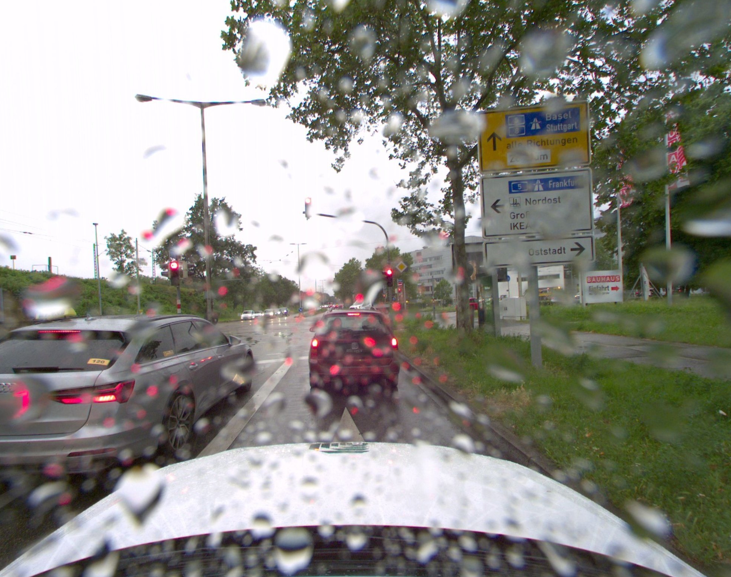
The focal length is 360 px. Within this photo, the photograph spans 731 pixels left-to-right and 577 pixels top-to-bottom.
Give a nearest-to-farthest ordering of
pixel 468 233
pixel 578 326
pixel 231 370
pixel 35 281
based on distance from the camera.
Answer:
pixel 231 370 < pixel 468 233 < pixel 578 326 < pixel 35 281

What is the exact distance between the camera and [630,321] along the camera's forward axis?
585 inches

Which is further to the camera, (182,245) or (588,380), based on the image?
(182,245)

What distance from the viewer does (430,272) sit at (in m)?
7.38

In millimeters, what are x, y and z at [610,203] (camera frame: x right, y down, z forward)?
(4214, -1436, 6794)

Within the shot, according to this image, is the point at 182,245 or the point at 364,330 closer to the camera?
the point at 364,330

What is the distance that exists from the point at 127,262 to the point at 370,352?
160 ft

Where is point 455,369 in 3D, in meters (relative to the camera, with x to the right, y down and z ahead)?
(1.72, 1.57, 7.21)

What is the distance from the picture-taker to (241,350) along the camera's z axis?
19.5 feet

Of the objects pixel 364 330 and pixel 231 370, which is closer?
pixel 231 370

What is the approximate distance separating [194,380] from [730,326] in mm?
15590

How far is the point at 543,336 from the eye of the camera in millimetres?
13607

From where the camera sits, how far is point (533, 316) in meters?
23.1

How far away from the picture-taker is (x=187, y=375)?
266 inches

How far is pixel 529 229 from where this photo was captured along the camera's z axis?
7.07m

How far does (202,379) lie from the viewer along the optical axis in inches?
268

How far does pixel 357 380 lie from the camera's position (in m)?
6.11

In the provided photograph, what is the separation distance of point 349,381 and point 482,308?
9.75 feet

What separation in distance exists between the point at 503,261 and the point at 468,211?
1.16m

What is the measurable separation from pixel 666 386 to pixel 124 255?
51.5m

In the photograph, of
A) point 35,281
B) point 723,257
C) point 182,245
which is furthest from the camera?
point 182,245

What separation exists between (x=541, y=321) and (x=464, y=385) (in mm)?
14603

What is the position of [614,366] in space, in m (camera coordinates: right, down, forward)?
(4.27, 1.35, 6.63)
